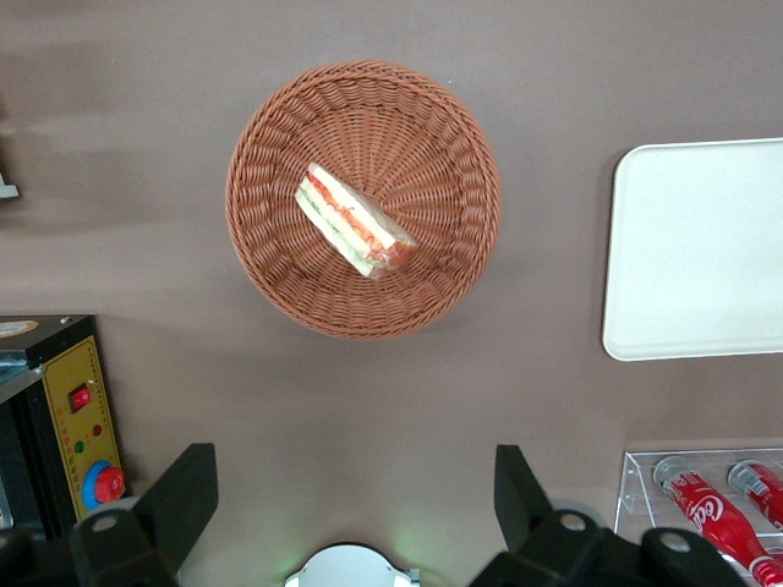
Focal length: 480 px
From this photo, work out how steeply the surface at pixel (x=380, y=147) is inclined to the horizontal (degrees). Around 6 deg.
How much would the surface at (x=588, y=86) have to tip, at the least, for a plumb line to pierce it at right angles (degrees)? Around 0 deg.
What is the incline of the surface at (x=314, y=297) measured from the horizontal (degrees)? Around 56 deg.
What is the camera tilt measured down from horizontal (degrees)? Around 74 deg.
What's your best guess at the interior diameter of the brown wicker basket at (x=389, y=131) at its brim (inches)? Around 10.7 in.
